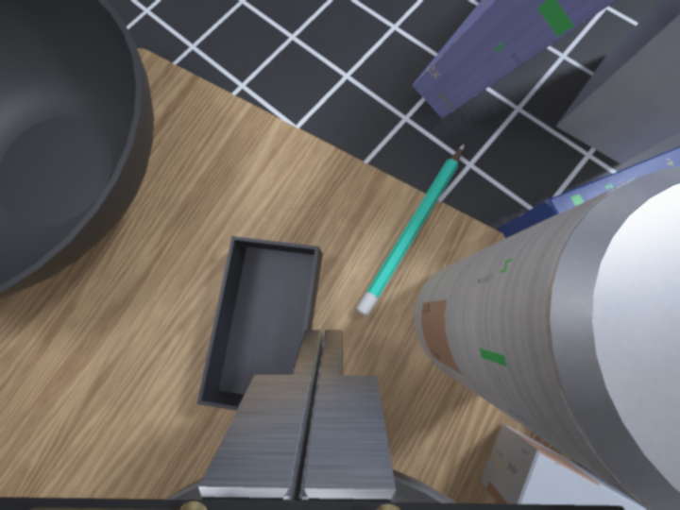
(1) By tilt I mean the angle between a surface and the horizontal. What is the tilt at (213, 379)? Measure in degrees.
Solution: 90
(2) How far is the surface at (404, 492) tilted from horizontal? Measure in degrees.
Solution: 31
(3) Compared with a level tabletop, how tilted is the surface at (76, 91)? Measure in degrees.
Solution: 31
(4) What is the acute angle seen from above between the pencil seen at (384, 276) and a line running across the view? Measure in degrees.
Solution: 58
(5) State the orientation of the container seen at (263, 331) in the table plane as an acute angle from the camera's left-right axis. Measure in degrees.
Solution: 82
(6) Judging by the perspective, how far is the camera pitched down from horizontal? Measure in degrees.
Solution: 79
